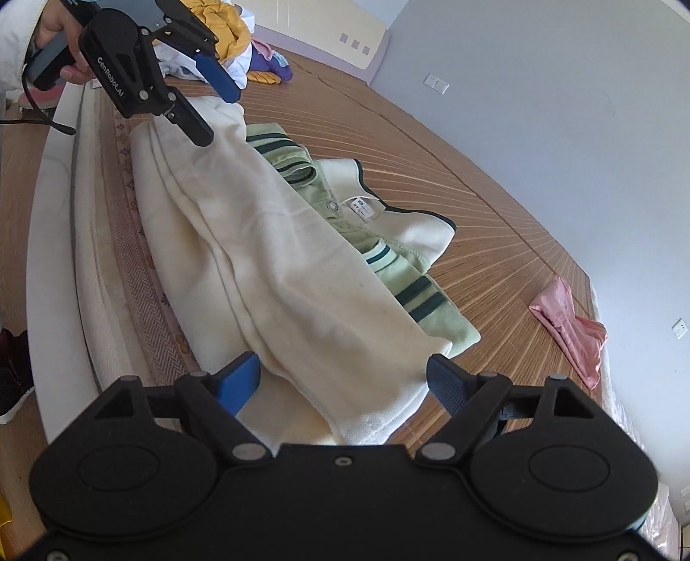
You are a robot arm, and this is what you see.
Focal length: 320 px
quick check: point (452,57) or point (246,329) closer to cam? point (246,329)
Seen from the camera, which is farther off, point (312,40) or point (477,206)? point (312,40)
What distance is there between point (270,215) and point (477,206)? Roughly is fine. 65 cm
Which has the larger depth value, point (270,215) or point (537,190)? point (537,190)
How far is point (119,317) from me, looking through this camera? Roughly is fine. 14 cm
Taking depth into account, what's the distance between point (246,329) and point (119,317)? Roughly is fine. 7 cm
